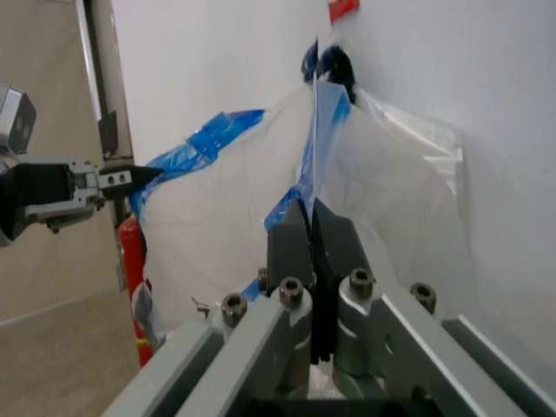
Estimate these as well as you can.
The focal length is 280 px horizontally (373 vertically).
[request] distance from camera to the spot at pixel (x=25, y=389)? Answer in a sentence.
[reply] Along the camera's viewing axis, the spot at pixel (x=25, y=389) is 105.3 cm out.
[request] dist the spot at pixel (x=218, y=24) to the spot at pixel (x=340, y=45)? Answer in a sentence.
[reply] Measured point to point, the spot at pixel (x=218, y=24) and the spot at pixel (x=340, y=45) are 30.5 cm apart.
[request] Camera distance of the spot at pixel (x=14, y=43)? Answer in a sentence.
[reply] The camera sees the spot at pixel (x=14, y=43) at a depth of 161.7 cm.
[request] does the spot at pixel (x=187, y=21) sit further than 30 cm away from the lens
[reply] yep
